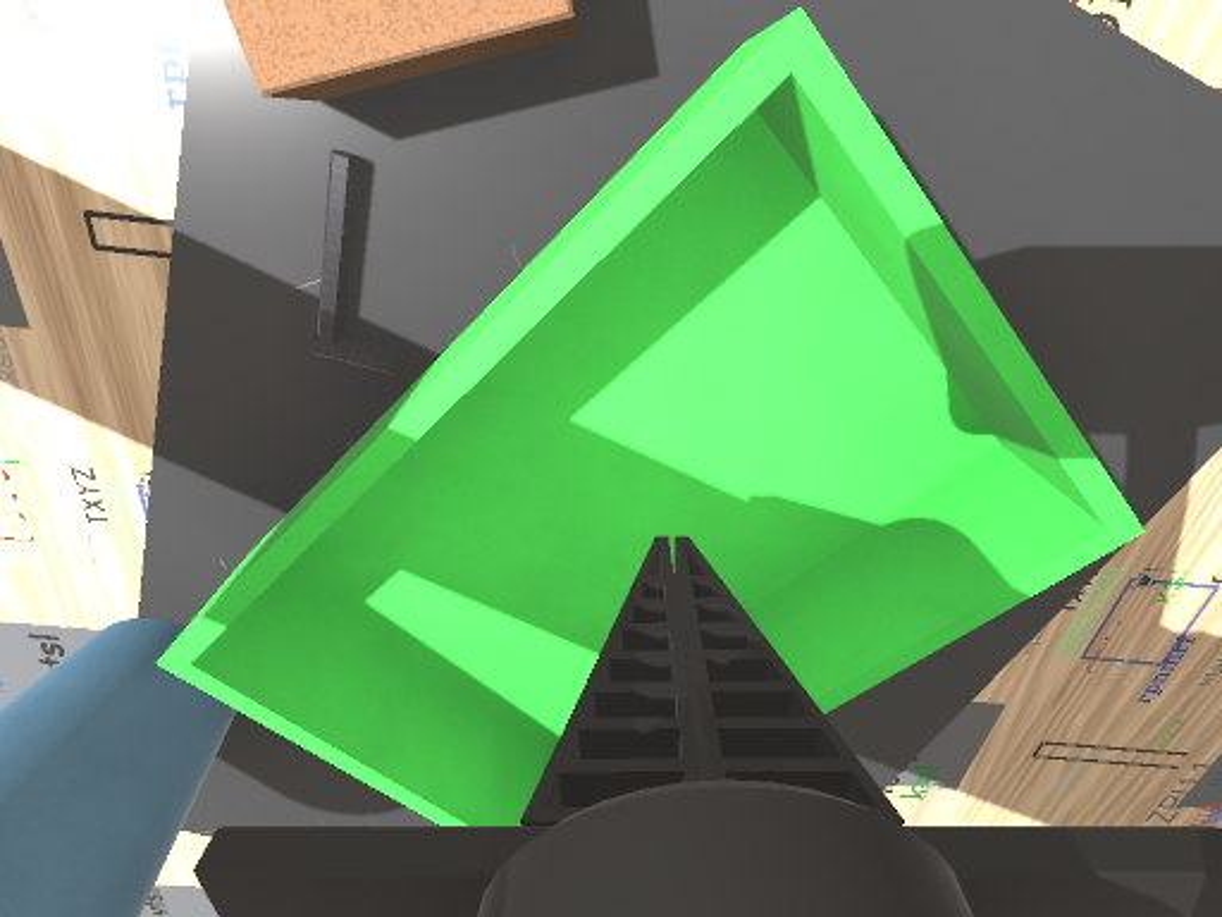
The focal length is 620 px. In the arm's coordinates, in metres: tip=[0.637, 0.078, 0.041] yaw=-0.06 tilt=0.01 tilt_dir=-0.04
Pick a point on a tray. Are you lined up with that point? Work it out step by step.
Tray: at (671, 428)
Where the gripper would land: (657, 460)
Gap right in the image ≈ 0.003 m
Gap up in the image ≈ 0.009 m
Image right, in the arm's axes = (cos(yaw), sin(yaw)) = (cos(-0.06), sin(-0.06)) = (0.998, -0.060)
Image up, in the arm's axes = (-sin(yaw), cos(yaw)) = (0.060, 0.998)
Move = gap right × image right + gap up × image up = 0.003 × (0.998, -0.060) + 0.009 × (0.060, 0.998) = (0.004, 0.009) m
Goal = tip + move = (0.637, 0.078) + (0.004, 0.009) = (0.641, 0.087) m
Distance to move = √(0.004² + 0.009²) = 0.010 m
Lined up (within 0.02 m)? 0.010 < 0.02, so yes
